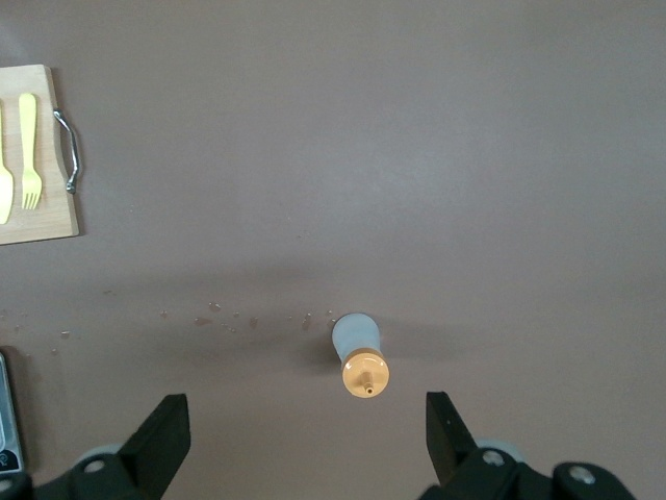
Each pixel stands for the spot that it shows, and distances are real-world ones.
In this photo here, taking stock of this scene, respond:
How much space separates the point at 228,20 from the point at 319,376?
53.7 centimetres

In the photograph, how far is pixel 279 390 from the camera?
2.026 ft

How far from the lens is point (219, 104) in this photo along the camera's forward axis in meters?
0.58

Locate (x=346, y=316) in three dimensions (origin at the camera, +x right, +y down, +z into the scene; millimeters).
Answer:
(16, 97, 608)

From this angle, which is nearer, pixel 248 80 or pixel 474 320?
pixel 248 80

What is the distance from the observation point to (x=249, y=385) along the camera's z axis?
61.5 cm

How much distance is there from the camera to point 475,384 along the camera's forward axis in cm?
62.6

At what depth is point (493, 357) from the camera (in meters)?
0.62

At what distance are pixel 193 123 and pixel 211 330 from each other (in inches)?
12.03

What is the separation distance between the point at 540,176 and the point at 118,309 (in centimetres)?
66.2

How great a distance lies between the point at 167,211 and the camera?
23.16 inches

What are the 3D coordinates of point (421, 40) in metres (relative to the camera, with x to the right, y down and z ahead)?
(0.124, -0.304, 0.574)

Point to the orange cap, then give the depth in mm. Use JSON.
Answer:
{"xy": [366, 375], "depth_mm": 453}

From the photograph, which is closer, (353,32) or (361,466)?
(353,32)

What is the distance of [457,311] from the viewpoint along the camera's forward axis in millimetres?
614

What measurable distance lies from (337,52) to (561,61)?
1.072 feet

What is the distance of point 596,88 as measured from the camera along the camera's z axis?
0.59 meters
